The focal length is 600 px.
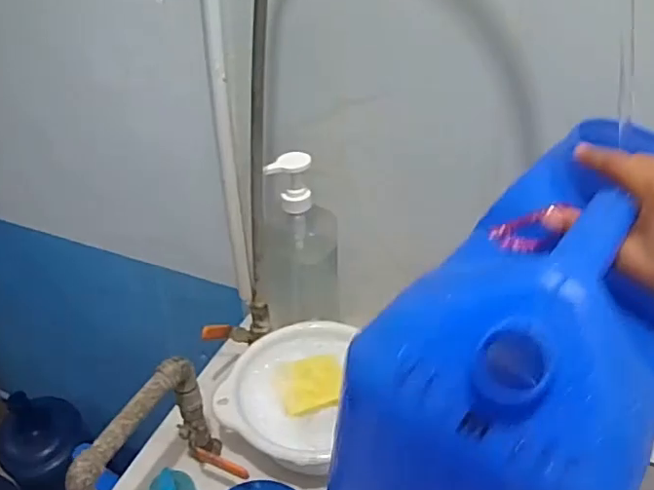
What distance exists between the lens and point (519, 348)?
23.1cm

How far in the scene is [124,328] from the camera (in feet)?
3.66

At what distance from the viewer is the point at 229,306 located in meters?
0.93

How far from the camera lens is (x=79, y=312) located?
3.834ft

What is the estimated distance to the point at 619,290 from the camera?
30.8cm

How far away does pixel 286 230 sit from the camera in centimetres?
73.1

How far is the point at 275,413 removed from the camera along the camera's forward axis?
2.175 ft

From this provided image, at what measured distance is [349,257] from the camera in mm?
751

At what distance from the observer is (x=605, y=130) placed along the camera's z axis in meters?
0.40
